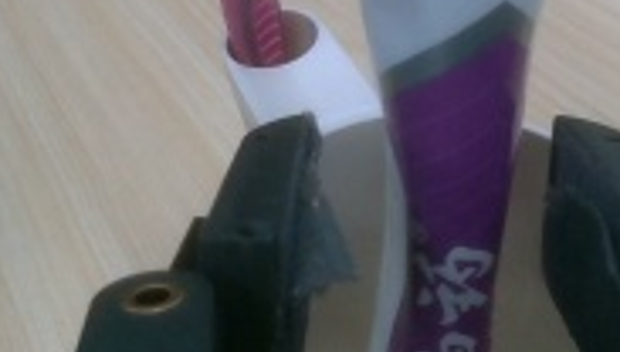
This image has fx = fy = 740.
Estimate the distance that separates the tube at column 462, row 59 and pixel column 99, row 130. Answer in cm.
23.8 centimetres

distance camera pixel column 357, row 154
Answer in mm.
135 millimetres

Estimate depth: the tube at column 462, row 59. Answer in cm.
7.5 centimetres

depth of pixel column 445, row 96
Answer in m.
0.076 metres

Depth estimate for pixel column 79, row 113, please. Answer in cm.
30.0 centimetres

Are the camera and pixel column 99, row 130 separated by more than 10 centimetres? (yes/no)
yes

